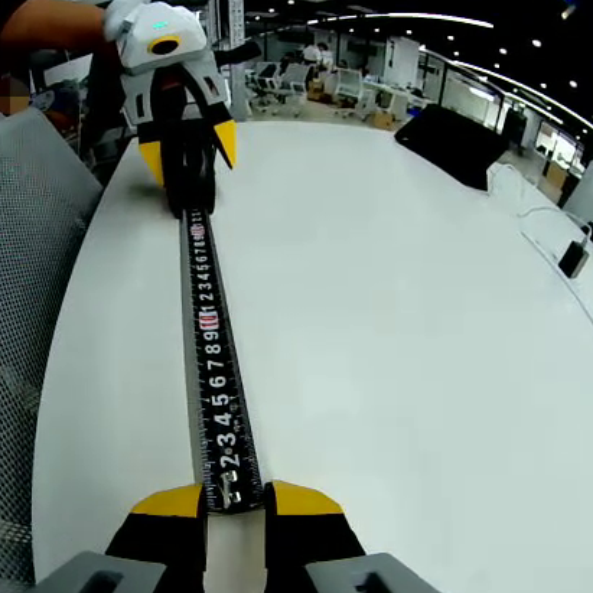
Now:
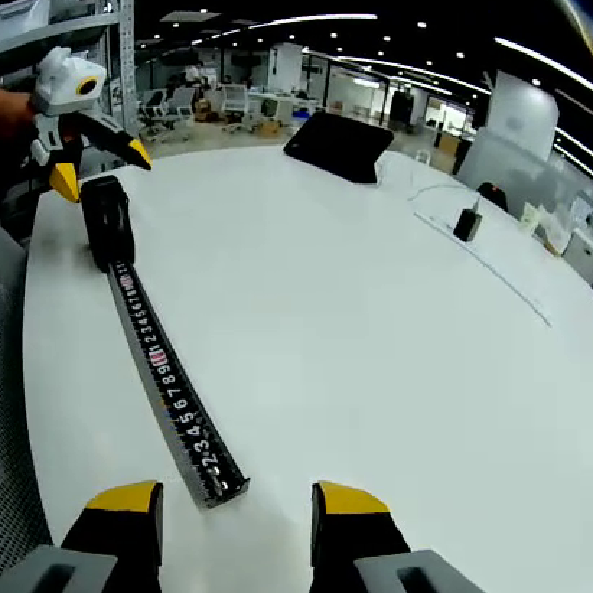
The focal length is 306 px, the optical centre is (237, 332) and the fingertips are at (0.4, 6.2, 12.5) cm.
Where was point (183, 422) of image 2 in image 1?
[215, 404]
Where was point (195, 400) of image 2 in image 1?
[236, 382]
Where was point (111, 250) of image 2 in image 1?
[189, 197]
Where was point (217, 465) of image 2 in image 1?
[236, 469]
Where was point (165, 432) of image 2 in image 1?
[190, 409]
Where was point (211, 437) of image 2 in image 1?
[241, 433]
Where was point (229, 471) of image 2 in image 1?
[249, 480]
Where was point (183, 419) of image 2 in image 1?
[216, 401]
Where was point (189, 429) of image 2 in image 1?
[219, 415]
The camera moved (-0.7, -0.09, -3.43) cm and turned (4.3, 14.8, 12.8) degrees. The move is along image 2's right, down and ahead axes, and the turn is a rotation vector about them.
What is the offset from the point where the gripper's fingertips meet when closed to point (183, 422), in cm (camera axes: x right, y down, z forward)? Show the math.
In image 1: (215, 404)
Lens distortion: small
With the camera's turn undone = (215, 404) rotated by (-4.3, -14.8, -12.8) degrees = (152, 445)
Shift in x = 152 - 183 = -31 px
Pixels from centre = 152 - 237 = -85 px
Depth = (focal length * move right - pixels from centre * move ahead) / shift = (306 * (-0.7) - (-85) * (-3.43)) / (-31) = (-214.2 - 291.55) / (-31) = -505.75 / (-31) = 16.3 cm
Right of the camera ≈ -3.0 cm
Down from the camera ≈ 5.0 cm
From the fingertips = (right, down, depth) - fingertips = (-3.0, 5.0, 16.3) - (0.4, 6.2, 12.5) = (-3.4, -1.2, 3.8) cm
Is that point where the fingertips would close? no
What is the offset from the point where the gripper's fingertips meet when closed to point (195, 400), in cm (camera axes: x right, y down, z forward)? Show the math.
In image 1: (236, 382)
Lens distortion: small
With the camera's turn undone = (236, 382) rotated by (-4.3, -14.8, -12.8) degrees = (170, 416)
Shift in x = 170 - 195 = -25 px
Pixels from centre = 170 - 237 = -67 px
Depth = (focal length * move right - pixels from centre * move ahead) / shift = (306 * (-0.7) - (-67) * (-3.43)) / (-25) = (-214.2 - 229.81) / (-25) = -444.01 / (-25) = 17.8 cm
Right of the camera ≈ -2.5 cm
Down from the camera ≈ 4.1 cm
From the fingertips = (right, down, depth) - fingertips = (-2.5, 4.1, 17.8) - (0.4, 6.2, 12.5) = (-2.9, -2.1, 5.3) cm
Is that point where the fingertips would close? no
